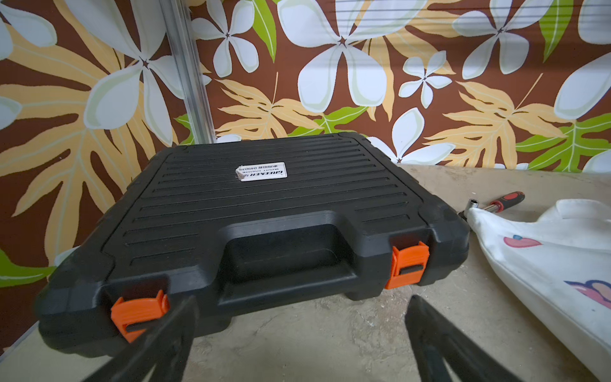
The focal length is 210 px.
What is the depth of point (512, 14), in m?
0.360
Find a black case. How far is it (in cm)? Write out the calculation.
Pixel: (259, 244)
Edges: (55, 270), (424, 188)
Size in pixels = sqrt((424 - 55)^2 + (270 - 188)^2) = 378 px
Real size: about 33.8 cm
Depth = focal length * real size / size in pixels = 210 * 33.8 / 378 = 18.8 cm
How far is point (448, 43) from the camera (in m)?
0.391
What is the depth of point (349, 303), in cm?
21.8
